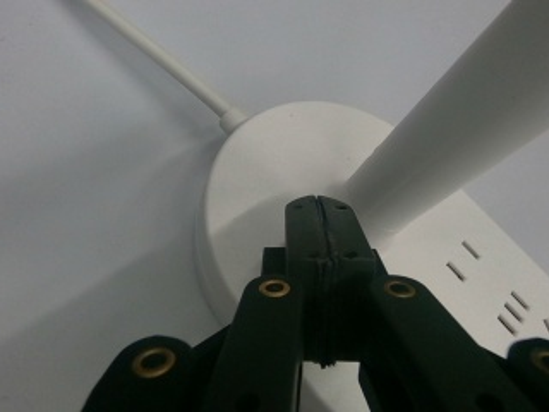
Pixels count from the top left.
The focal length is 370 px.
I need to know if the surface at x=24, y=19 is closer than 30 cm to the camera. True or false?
true

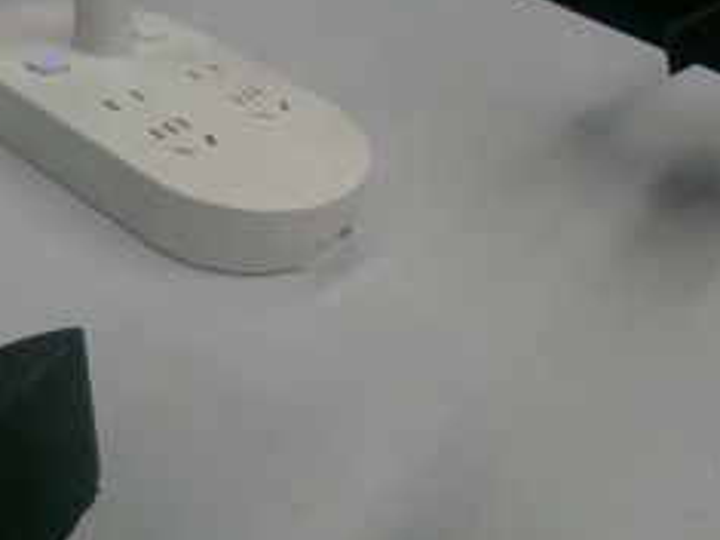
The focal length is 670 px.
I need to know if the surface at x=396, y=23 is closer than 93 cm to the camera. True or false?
true

